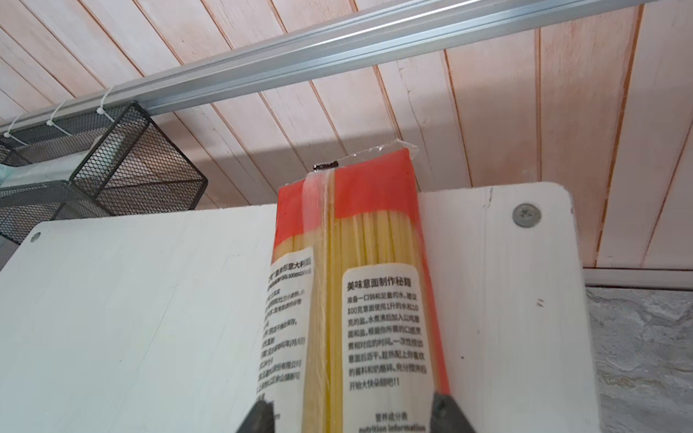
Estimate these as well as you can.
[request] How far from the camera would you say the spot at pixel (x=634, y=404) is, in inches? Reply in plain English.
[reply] The distance from the camera to the spot at pixel (x=634, y=404) is 15.7 in.
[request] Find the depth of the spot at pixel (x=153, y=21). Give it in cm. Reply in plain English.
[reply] The depth of the spot at pixel (x=153, y=21) is 37.7 cm.
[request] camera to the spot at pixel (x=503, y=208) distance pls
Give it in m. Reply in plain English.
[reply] From the viewpoint of this photo, the spot at pixel (x=503, y=208) is 0.188 m away.
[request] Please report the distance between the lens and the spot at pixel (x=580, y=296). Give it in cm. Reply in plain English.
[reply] From the lens, the spot at pixel (x=580, y=296) is about 15.3 cm away.
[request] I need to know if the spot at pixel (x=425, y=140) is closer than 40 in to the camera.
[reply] Yes
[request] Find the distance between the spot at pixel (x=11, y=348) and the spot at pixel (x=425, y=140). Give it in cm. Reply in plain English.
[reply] The direct distance between the spot at pixel (x=11, y=348) and the spot at pixel (x=425, y=140) works out to 40.8 cm.
